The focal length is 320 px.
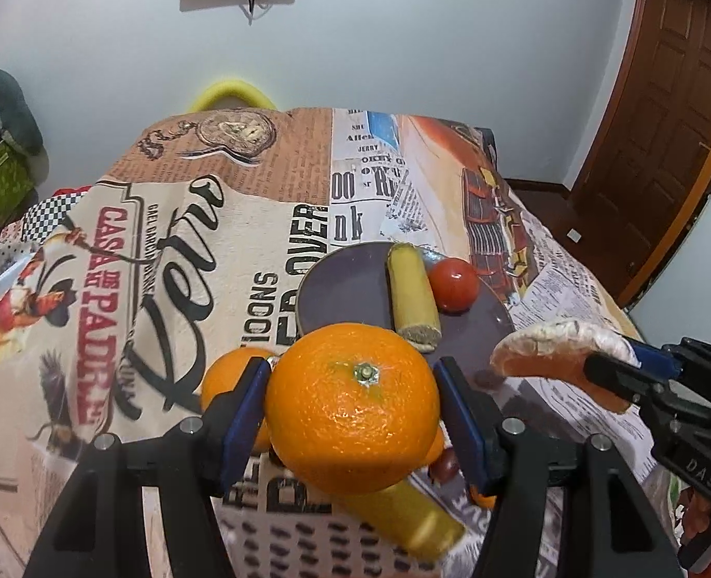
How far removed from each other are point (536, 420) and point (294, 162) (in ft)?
1.404

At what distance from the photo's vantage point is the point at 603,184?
1.501 meters

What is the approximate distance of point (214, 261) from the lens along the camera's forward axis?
0.952 feet

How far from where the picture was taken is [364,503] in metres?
0.151

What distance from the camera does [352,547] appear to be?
0.482 ft

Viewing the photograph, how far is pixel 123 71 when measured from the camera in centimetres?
72.2

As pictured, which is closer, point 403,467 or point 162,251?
point 403,467

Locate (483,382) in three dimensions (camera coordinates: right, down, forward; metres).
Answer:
(0.104, 0.076, 0.238)

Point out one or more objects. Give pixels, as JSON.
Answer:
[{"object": "wooden door", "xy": [665, 118]}]

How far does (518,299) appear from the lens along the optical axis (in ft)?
1.022

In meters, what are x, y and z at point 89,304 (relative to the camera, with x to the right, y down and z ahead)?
(-0.234, 0.015, 0.208)

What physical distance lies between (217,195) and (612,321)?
513 millimetres

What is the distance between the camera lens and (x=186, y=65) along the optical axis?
823mm

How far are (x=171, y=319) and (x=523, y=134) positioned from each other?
6.157 ft

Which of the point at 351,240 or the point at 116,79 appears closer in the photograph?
the point at 351,240

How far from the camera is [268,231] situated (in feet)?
1.100

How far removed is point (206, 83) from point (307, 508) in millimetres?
1274

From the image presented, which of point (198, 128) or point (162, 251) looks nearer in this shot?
point (162, 251)
